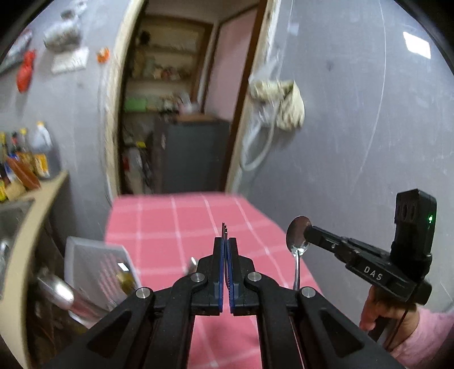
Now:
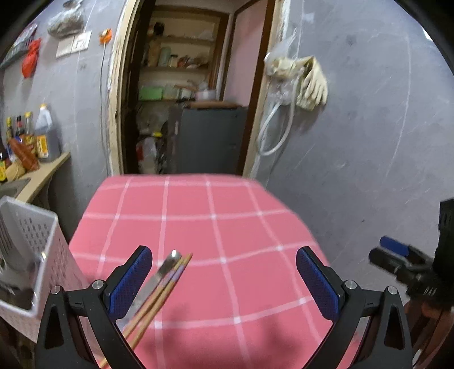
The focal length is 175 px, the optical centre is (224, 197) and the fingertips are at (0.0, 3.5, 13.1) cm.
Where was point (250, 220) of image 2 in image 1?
[243, 231]
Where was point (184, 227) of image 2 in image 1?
[195, 240]
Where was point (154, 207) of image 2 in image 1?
[168, 225]
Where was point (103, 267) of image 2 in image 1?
[141, 278]
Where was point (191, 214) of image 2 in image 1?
[199, 230]
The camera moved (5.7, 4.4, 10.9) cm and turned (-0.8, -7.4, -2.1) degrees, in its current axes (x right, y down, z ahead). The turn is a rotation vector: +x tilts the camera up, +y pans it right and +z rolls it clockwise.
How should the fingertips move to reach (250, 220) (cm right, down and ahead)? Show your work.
Same point in image 1: (243, 231)
Lens distortion: small
Corrected for the turn = (243, 231) rotated by (0.8, 7.4, 2.1) degrees = (265, 230)
Parallax in x = 265 − 250 = 15 px
Pixels from centre = 265 − 224 = 41 px
Depth = (focal length × move right − pixels from centre × move ahead) / parallax = (175 × 5.7 − 41 × 10.9) / 15 = (997.5 − 446.9) / 15 = 550.6 / 15 = 36.7 cm
Right of the camera ≈ 5.6 cm
Down from the camera ≈ 4.9 cm
From the fingertips = (right, down, depth) − fingertips = (5.6, 4.9, 36.7) − (0.0, 3.5, 13.1) = (5.6, 1.4, 23.6) cm
Between the fingers? no
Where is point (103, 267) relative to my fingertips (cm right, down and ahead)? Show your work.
Same point in image 1: (141, 278)
Lens distortion: too large to triangulate
Depth ≈ 21.6 cm
Right of the camera ≈ -19.5 cm
Down from the camera ≈ 11.3 cm
From the fingertips = (right, down, depth) − fingertips = (-19.5, 11.3, 21.6) − (0.0, 3.5, 13.1) = (-19.5, 7.8, 8.5) cm
Between the fingers? no
